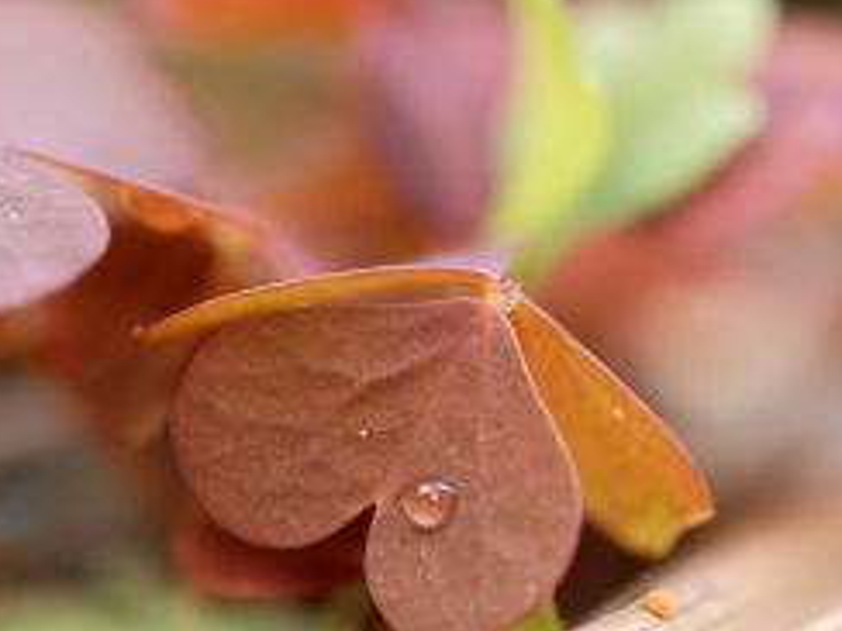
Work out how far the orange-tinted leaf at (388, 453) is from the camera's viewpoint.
About 5 cm.

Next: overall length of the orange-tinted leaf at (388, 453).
Around 1 cm, longest side.

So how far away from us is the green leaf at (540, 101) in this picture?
I'd say 6 cm.

